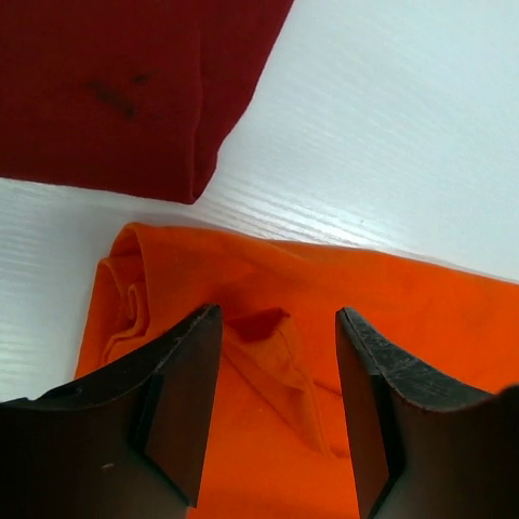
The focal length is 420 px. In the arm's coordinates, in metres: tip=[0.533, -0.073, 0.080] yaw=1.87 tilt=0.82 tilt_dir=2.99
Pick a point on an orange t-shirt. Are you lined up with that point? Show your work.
Orange t-shirt: pixel (277, 462)
Spot straight below the gripper: (244, 288)
Error right in the image: about 0.023 m
Error up in the image: about -0.105 m
Image right, in the arm's axes = (cos(yaw), sin(yaw)) = (cos(1.87), sin(1.87)) = (-0.295, 0.956)
Image up, in the arm's axes = (-sin(yaw), cos(yaw)) = (-0.956, -0.295)
Move = error right * image right + error up * image up = 0.023 * (-0.295, 0.956) + (-0.105) * (-0.956, -0.295) = (0.094, 0.053) m
Goal = tip + move = (0.533, -0.073) + (0.094, 0.053) = (0.627, -0.020) m
Distance to move = sqrt(0.094^2 + 0.053^2) = 0.108 m
Lined up (within 0.02 m)? 0.108 >= 0.02, so no
